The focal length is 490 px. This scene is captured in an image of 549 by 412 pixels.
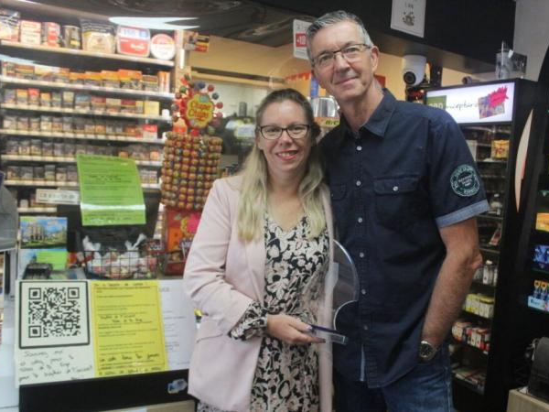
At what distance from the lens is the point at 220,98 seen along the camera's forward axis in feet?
12.7

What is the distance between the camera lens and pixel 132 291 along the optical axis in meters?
2.02

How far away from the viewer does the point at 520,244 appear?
11.5ft

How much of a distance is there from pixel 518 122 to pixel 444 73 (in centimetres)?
266

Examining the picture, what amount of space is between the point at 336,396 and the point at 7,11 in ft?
10.9

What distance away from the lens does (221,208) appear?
1.61 meters

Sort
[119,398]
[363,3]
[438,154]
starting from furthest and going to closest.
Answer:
[363,3], [119,398], [438,154]

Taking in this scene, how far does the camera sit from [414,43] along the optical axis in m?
3.67

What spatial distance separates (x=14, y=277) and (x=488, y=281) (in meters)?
3.31

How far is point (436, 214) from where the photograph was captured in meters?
1.50

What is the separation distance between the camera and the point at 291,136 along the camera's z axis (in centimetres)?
156

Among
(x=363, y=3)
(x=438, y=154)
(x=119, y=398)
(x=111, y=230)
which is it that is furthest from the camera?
(x=363, y=3)

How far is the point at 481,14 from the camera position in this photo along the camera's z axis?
161 inches

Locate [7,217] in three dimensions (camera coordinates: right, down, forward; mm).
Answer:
(-1079, 46, 2008)

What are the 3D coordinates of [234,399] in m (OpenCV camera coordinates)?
(-0.13, 0.62, 1.58)

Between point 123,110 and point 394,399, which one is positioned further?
point 123,110

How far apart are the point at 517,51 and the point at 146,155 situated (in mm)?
3322

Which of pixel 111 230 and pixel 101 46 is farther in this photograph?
pixel 101 46

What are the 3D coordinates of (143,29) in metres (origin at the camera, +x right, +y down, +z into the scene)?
(-0.97, -1.31, 3.67)

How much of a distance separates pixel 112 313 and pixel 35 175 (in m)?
1.90

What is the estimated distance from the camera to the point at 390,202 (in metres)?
1.53

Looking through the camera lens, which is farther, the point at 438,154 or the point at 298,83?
the point at 298,83

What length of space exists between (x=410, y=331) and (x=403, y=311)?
68 mm
